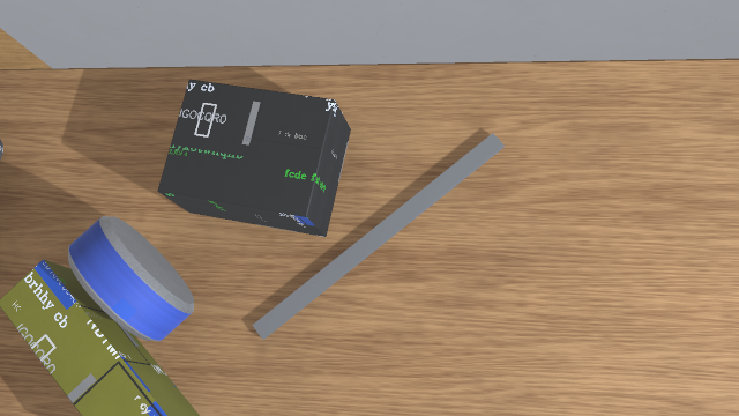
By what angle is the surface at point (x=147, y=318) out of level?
Roughly 60°
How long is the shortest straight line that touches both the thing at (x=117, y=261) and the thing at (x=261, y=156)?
Roughly 0.03 meters
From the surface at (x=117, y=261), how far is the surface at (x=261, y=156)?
Roughly 0.11 meters
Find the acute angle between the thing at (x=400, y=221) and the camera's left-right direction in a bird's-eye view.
Roughly 38°
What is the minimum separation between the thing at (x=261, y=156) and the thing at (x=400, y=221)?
Roughly 0.02 meters
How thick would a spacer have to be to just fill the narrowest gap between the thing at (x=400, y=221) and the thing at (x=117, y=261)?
Roughly 0.04 meters
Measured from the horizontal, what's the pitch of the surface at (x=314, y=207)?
Roughly 89°
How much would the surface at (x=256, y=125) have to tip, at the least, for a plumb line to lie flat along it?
Roughly 90°
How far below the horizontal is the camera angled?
Roughly 72°
